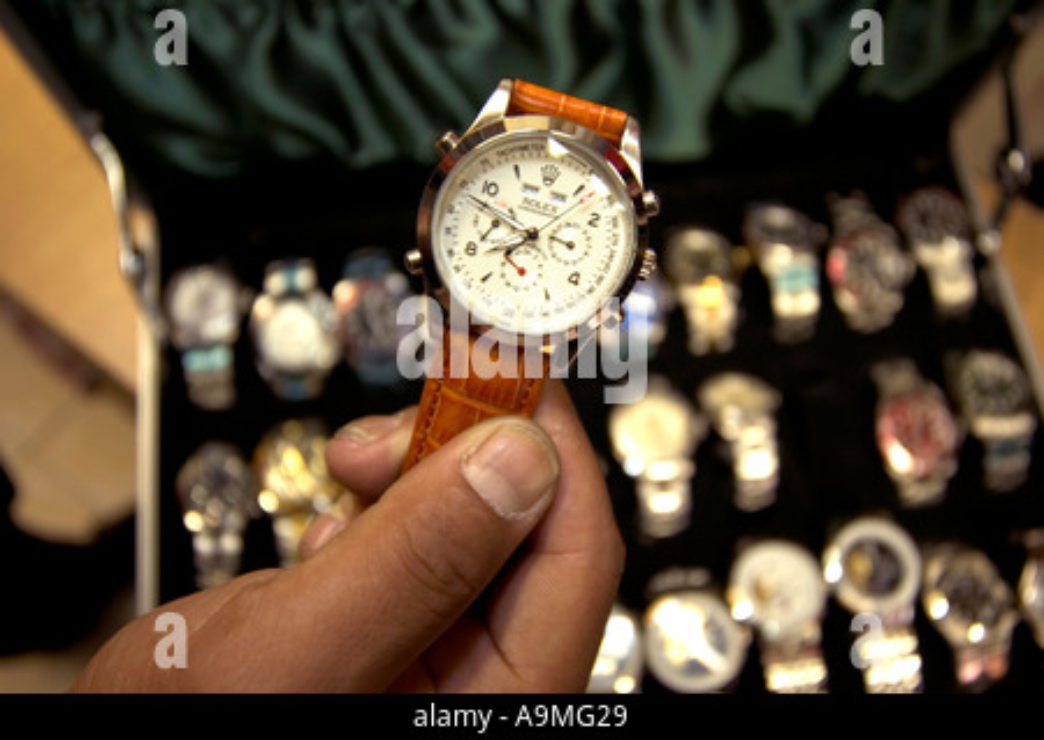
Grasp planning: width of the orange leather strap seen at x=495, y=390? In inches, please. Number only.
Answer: 0.7
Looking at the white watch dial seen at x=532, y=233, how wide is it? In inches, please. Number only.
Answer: 1.4
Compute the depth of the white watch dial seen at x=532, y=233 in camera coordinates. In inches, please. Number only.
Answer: 6.9
